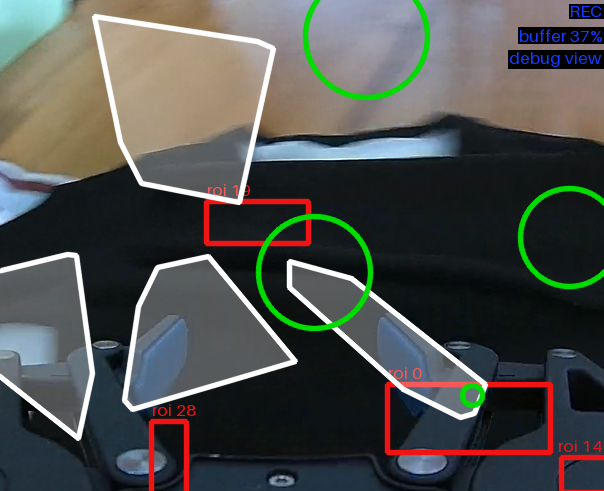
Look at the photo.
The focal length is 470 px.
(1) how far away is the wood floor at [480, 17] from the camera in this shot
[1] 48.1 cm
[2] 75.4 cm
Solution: 1
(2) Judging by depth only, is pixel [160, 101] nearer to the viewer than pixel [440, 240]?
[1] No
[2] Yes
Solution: 1
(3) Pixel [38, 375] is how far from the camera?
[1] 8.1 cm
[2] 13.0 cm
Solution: 1
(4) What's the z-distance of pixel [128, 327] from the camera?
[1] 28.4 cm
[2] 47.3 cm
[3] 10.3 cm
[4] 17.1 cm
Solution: 1
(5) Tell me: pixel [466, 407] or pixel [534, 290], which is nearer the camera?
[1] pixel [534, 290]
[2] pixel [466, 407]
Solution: 2
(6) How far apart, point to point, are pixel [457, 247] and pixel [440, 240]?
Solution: 1.2 cm.
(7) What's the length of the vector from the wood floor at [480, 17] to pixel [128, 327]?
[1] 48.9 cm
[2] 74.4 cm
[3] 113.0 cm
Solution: 1
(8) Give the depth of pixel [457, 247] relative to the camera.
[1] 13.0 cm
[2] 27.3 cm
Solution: 2
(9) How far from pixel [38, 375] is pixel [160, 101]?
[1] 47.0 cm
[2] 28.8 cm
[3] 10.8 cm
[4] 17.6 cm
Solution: 1
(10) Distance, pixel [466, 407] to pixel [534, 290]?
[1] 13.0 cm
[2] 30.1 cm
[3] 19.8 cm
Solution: 3
